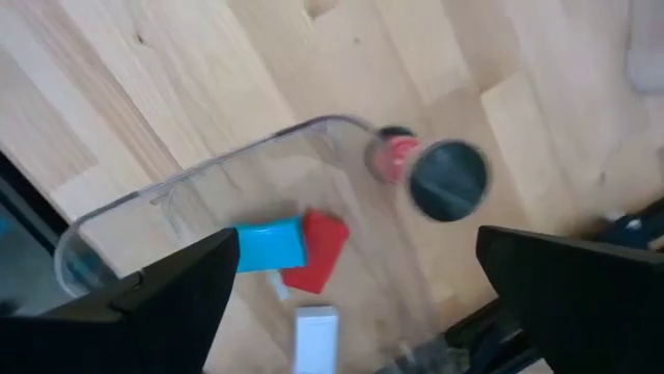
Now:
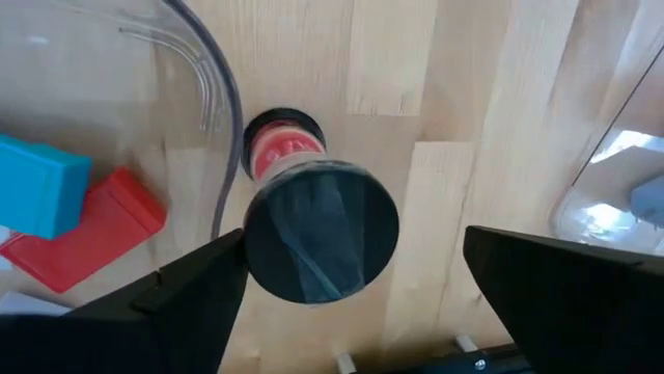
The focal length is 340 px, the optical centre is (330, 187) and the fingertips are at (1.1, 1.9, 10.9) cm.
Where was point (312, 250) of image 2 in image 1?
[449, 189]
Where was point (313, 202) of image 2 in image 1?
[435, 167]
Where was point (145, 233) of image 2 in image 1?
[346, 237]
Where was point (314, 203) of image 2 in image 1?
[436, 167]
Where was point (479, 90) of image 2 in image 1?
[505, 36]
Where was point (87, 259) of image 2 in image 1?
[324, 267]
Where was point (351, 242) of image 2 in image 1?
[466, 178]
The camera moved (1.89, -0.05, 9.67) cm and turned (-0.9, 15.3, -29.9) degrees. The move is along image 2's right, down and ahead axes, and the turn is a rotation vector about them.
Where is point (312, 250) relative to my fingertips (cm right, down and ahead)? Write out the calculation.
Same point in image 1: (449, 189)
Lens distortion: small
Without the rotation = (449, 189) rotated by (0.9, -15.3, 29.9) degrees = (343, 217)
Parallax in y = 217 - 250 = -33 px
Pixels from centre = 217 - 187 = 30 px
Depth = (focal length × move down - pixels from centre × move ahead) / parallax = (340 × (-0.05) - 30 × 9.67) / (-33) = (-17 - 290.1) / (-33) = -307.1 / (-33) = 9.3 cm
Right of the camera = (x - centre x) × depth / focal length = (312 - 330) × 9.3 / 340 = -0.5 cm
Down from the camera = (y - centre y) × depth / focal length = (250 - 187) × 9.3 / 340 = 1.7 cm
From the fingertips = (right, down, depth) - fingertips = (-0.5, 1.7, 9.3) - (1.1, 1.9, 10.9) = (-1.6, -0.2, -1.6) cm
Between the fingers? yes
